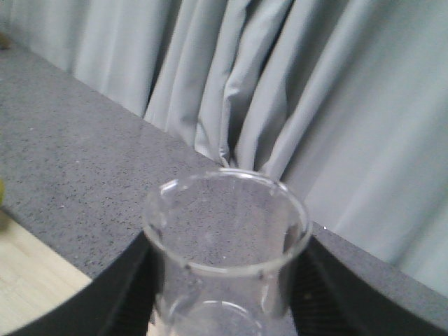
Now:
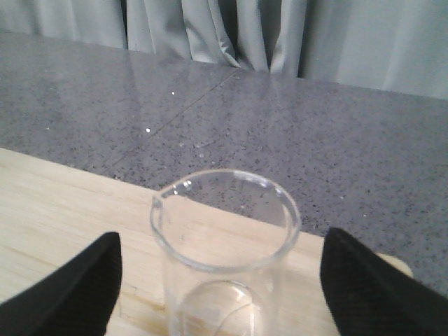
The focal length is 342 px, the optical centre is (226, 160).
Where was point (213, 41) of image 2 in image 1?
[215, 145]
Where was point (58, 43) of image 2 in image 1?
[86, 93]
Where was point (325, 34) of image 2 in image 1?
[303, 172]
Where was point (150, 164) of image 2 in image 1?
hidden
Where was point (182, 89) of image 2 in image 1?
hidden
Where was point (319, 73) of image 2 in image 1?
hidden
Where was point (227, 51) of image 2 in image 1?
[223, 156]
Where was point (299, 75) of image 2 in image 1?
hidden
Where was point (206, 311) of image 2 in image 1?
out of view
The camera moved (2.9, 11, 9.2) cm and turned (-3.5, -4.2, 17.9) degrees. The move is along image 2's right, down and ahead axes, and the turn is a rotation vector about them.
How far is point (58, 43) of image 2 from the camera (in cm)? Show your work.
Match in image 1: (86, 93)
Lens distortion: small
Corrected for the turn = (86, 93) rotated by (3.5, 4.2, -17.9) degrees = (96, 115)
Shift in y = 115 − 43 = 72 px
Pixels from centre = 115 − 160 = -45 px
Depth = (focal length × move down − pixels from centre × move ahead) / shift = (342 × 11 − (-45) × 9.2) / 72 = (3762 − (-414)) / 72 = 4176 / 72 = 58.0 cm
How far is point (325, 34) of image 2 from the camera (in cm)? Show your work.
Match in image 1: (303, 172)
Lens distortion: small
Corrected for the turn = (303, 172) rotated by (3.5, 4.2, -17.9) degrees = (326, 123)
Shift in y = 123 − 34 = 89 px
Pixels from centre = 123 − 160 = -37 px
Depth = (focal length × move down − pixels from centre × move ahead) / shift = (342 × 11 − (-37) × 9.2) / 89 = (3762 − (-340.4)) / 89 = 4102.4 / 89 = 46.1 cm
